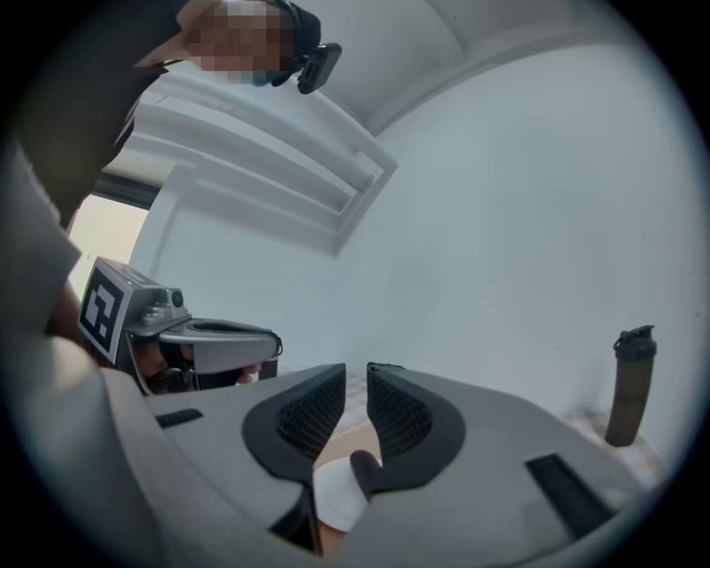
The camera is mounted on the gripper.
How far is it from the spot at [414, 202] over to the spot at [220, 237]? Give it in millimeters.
Roughly 926 mm in a straight line.

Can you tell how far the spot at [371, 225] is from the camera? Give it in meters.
Looks like 0.894 m.

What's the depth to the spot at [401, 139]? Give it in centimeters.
Roughly 84.1 cm.

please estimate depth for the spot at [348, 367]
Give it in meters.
Somewhere near 0.807 m.

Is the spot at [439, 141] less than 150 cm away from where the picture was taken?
Yep

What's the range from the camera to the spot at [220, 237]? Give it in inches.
Its depth is about 25.7 in.

